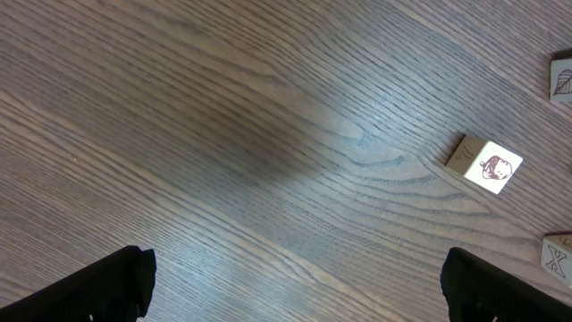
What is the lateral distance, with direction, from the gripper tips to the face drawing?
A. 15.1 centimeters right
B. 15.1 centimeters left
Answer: A.
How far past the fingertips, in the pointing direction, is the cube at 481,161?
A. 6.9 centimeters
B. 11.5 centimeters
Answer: B.
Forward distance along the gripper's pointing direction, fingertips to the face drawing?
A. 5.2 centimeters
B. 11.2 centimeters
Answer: B.
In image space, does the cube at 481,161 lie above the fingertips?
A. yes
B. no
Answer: A.
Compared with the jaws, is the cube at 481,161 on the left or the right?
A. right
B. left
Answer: A.
